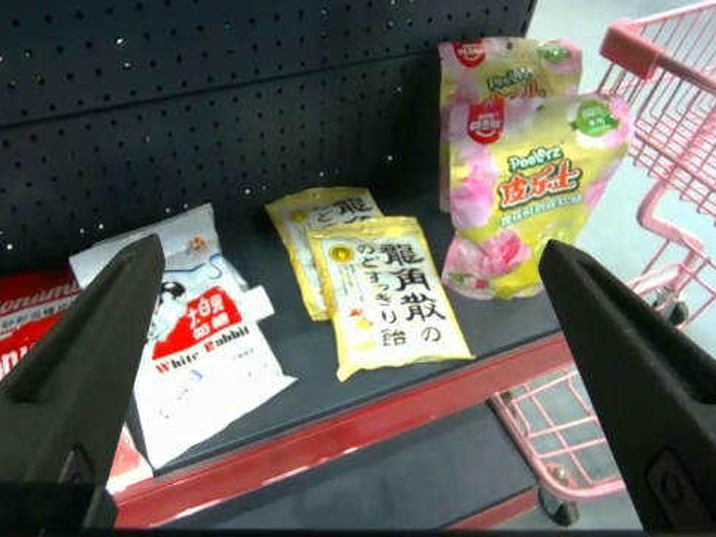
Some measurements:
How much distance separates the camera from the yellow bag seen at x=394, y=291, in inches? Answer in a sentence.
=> Seen from the camera, the yellow bag seen at x=394, y=291 lies at a depth of 19.6in.
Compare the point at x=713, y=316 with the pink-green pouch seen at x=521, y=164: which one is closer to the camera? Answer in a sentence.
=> Comparing the point at x=713, y=316 and the pink-green pouch seen at x=521, y=164, the smaller distance from the camera belongs to the pink-green pouch seen at x=521, y=164.
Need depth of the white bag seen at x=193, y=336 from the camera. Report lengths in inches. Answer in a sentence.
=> Looking through the camera, the white bag seen at x=193, y=336 is about 16.7in away.
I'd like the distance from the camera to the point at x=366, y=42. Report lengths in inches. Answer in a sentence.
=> From the viewpoint of this photo, the point at x=366, y=42 is 20.3in away.
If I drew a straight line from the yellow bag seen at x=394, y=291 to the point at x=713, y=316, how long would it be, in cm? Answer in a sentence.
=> The 3D distance between the yellow bag seen at x=394, y=291 and the point at x=713, y=316 comes to 116.3cm.
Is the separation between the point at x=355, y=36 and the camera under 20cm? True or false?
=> false
